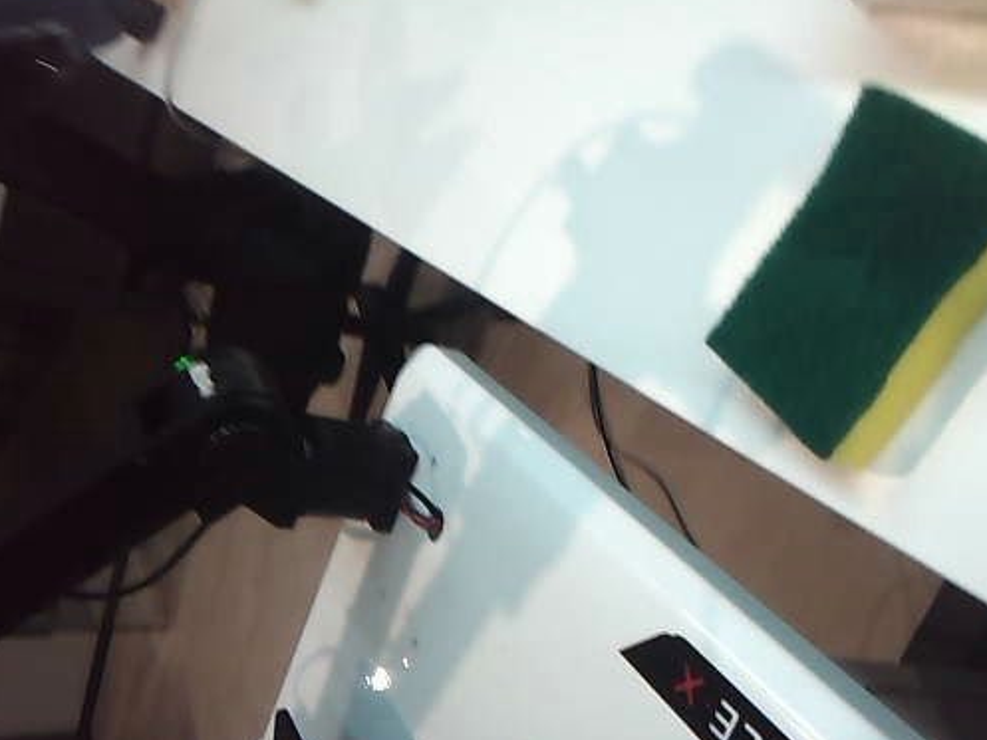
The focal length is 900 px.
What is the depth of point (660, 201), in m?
0.403
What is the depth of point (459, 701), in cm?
47.6
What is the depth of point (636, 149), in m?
0.419
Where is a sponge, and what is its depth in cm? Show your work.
Location: (920, 221)
Edge pixels: (793, 427), (976, 136)
Span in the image = √((976 − 793)² + (427 − 136)²) = 344 px
True span ≈ 10.0 cm
Distance from the camera = focal length × true span ÷ span in the image = 900 × 10.0 ÷ 344 = 26.2 cm
